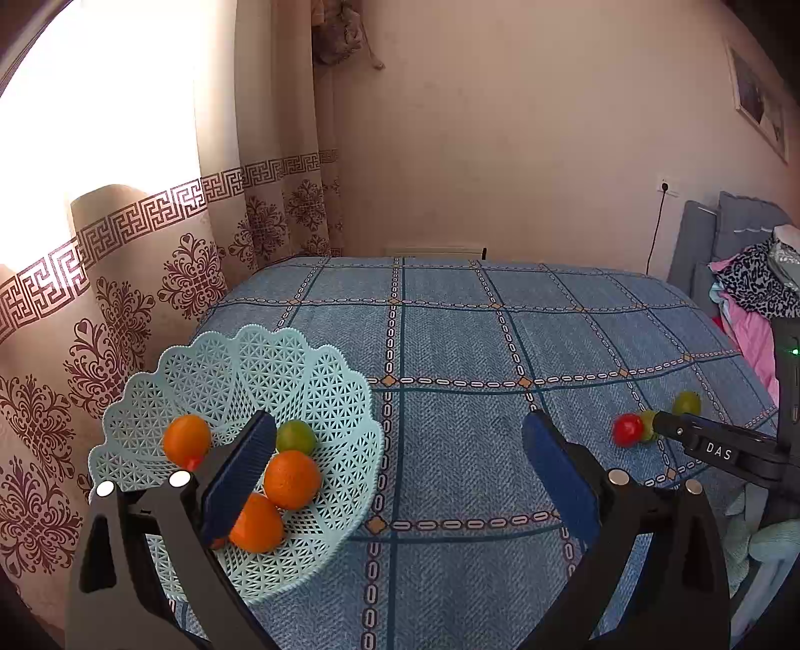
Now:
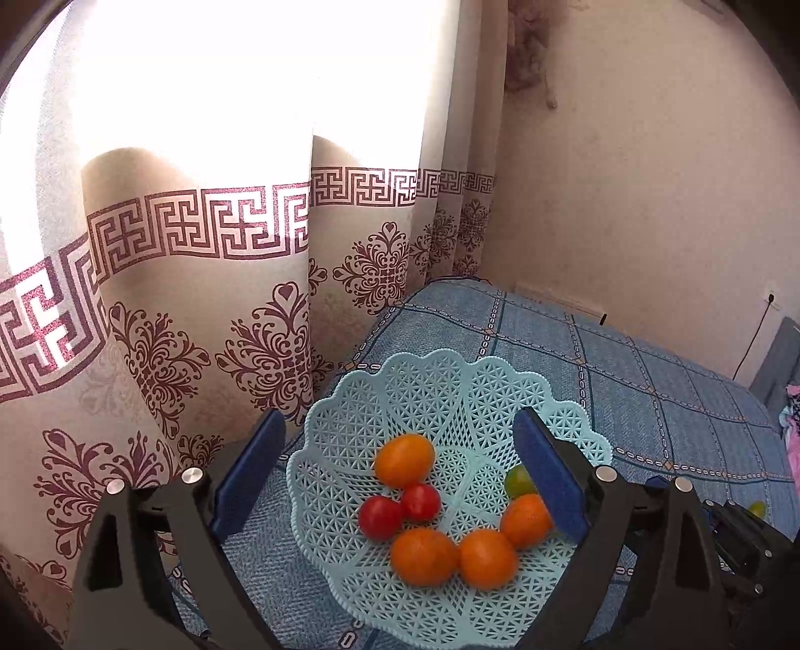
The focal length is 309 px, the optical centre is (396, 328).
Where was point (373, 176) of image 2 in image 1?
[159, 200]
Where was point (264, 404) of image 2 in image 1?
hidden
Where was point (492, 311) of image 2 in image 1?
[304, 281]
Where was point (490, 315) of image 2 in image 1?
[301, 285]
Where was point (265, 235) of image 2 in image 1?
[55, 291]
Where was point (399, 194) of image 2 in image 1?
[185, 206]
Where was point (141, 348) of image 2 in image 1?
[23, 407]
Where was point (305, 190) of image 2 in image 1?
[71, 246]
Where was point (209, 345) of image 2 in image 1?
[62, 389]
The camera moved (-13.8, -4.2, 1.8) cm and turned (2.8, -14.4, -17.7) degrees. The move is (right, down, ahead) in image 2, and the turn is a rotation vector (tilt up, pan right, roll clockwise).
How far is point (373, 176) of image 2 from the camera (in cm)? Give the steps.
Match in image 1: (159, 200)
Lens distortion: too large to triangulate
Depth by eye ≈ 34.5 cm
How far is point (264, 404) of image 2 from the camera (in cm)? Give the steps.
Match in image 1: hidden, so can't triangulate
Depth by eye ≈ 25.6 cm
